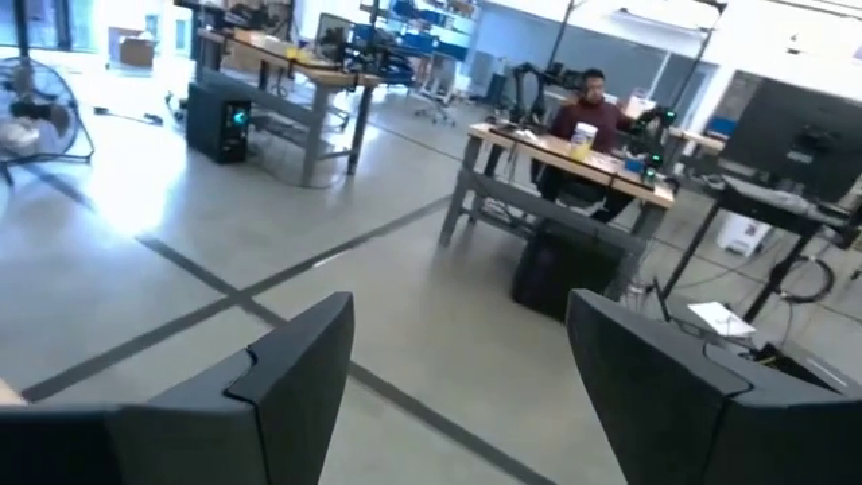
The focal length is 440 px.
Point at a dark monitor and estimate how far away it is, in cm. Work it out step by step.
Position in the image: (795, 128)
Edges: (784, 179), (816, 92)
Apparent size = √((816 − 784)² + (179 − 92)²) = 93 px
Actual size ≈ 45.6 cm
Distance from the camera = focal length × actual size / apparent size = 440 × 45.6 / 93 = 215.7 cm
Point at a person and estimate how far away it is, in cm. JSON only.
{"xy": [593, 101], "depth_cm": 308.0}
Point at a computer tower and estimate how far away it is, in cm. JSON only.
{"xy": [222, 119], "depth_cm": 330.8}
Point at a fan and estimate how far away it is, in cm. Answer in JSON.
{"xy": [30, 108], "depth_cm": 267.6}
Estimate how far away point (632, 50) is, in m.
4.26
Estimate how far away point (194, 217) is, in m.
2.62
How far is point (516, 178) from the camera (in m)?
3.08
